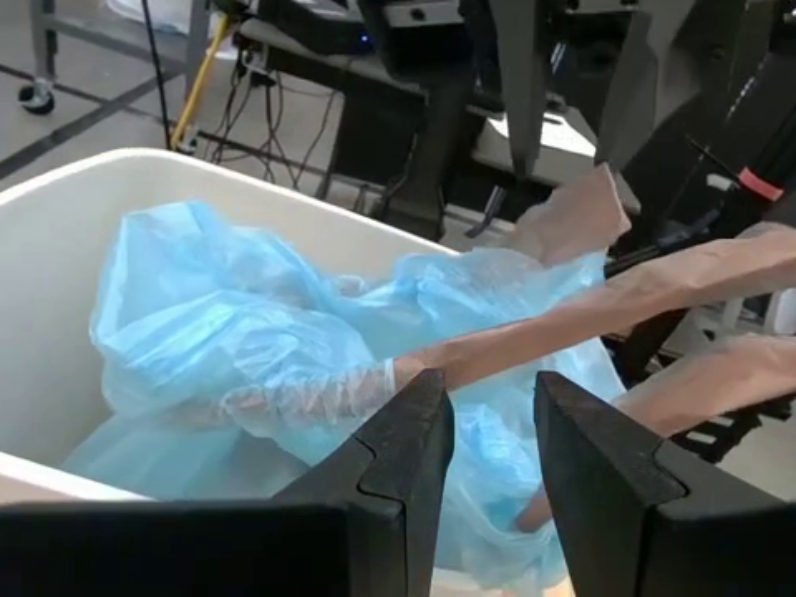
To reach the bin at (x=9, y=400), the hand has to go left.
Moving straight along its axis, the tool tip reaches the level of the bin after 9.4 centimeters.
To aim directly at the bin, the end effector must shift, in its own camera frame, down.
